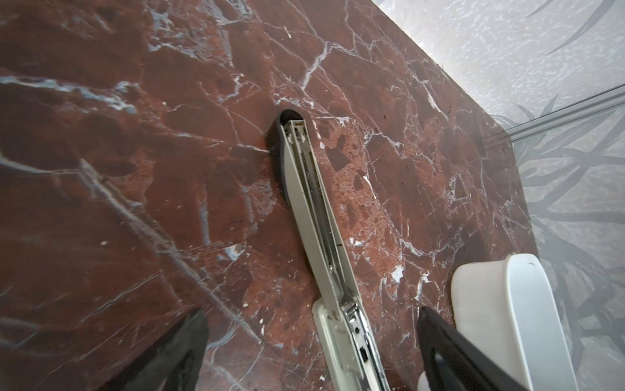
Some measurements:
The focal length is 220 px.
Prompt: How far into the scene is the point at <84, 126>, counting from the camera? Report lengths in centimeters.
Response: 11.8

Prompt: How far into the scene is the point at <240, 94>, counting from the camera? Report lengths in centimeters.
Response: 17.5

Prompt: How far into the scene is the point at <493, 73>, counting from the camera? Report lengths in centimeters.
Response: 49.8

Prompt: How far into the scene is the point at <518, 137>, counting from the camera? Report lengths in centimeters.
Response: 66.0

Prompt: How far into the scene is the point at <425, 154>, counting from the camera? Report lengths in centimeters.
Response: 32.5

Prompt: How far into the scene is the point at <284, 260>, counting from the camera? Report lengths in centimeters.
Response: 16.6

